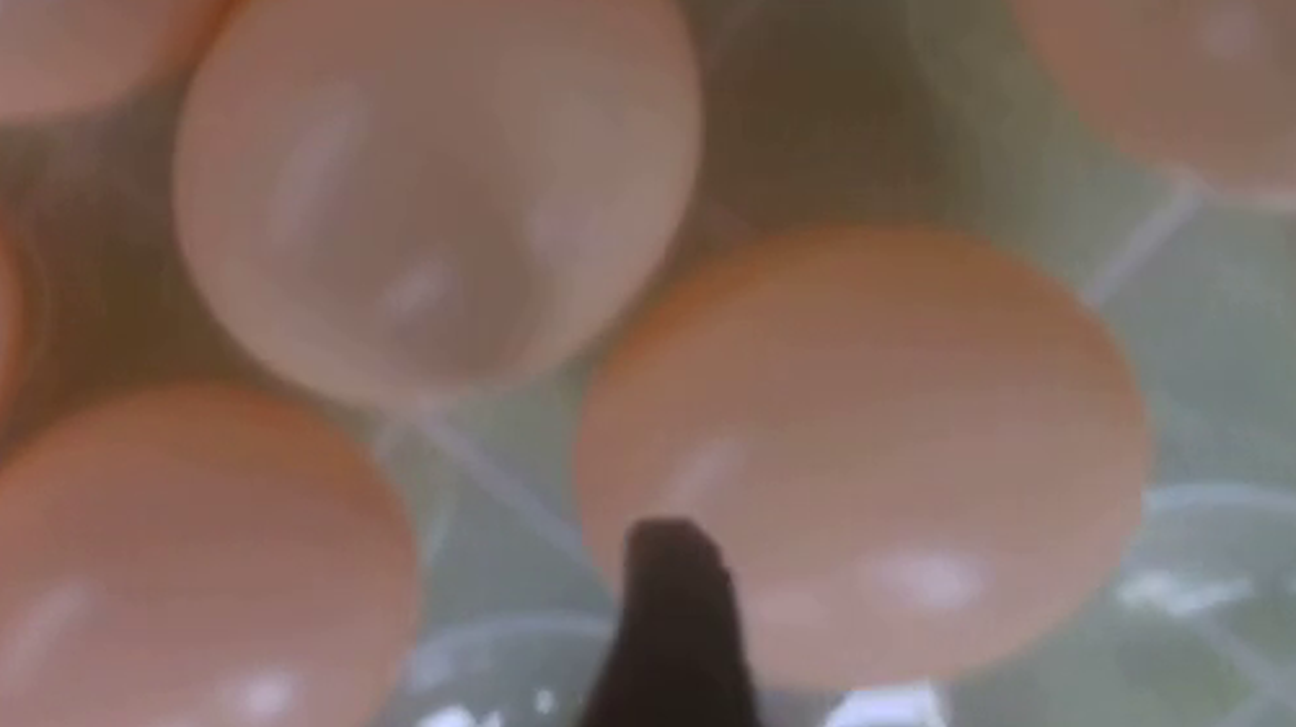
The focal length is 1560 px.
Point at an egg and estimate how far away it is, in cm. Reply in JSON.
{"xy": [860, 451], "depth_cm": 14.3}
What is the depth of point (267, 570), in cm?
15.8
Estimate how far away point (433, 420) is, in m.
0.185
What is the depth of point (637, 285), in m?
0.155
